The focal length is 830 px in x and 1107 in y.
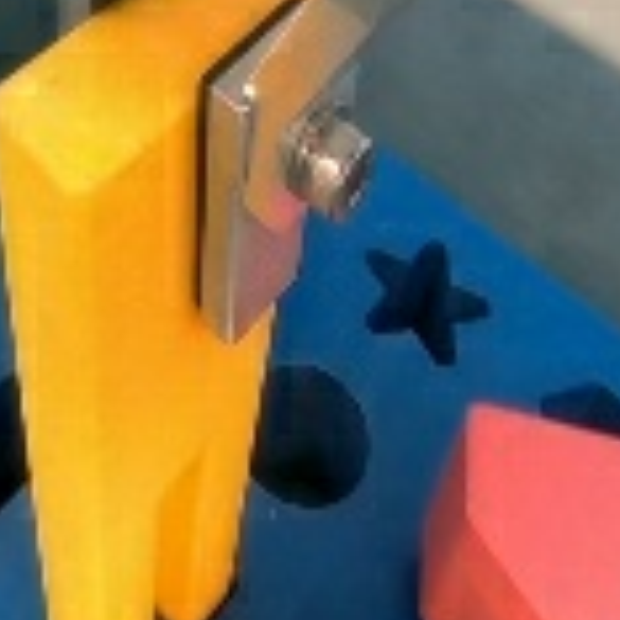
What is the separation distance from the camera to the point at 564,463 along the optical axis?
213 millimetres

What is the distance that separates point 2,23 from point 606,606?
0.271 meters

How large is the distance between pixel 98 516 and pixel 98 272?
0.158 ft

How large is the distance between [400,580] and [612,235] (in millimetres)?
162

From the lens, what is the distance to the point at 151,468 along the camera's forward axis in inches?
6.13

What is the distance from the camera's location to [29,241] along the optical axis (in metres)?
0.116

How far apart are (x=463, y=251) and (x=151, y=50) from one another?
0.216m

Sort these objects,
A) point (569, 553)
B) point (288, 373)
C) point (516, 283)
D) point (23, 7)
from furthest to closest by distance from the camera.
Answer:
point (23, 7) > point (516, 283) > point (288, 373) > point (569, 553)

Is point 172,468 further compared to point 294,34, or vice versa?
point 172,468

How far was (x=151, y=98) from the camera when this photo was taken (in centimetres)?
11.4

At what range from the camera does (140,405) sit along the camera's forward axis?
0.142 m

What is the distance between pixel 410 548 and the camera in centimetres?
25.0

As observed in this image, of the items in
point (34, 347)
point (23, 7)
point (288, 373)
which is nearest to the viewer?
point (34, 347)

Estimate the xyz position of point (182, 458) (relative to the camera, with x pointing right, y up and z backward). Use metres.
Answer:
(-0.026, -0.023, -0.165)

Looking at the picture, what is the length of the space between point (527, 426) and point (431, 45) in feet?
0.628

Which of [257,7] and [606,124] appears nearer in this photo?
[257,7]

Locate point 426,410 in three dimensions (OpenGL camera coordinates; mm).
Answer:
(36, -25, -278)

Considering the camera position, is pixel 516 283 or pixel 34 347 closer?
pixel 34 347

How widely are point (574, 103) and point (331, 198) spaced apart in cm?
26.5

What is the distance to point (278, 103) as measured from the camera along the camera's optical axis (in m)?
0.115

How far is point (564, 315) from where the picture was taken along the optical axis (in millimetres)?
311

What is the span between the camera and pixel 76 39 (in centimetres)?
11.9

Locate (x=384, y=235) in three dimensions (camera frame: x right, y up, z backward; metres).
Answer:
(0.026, 0.020, -0.318)
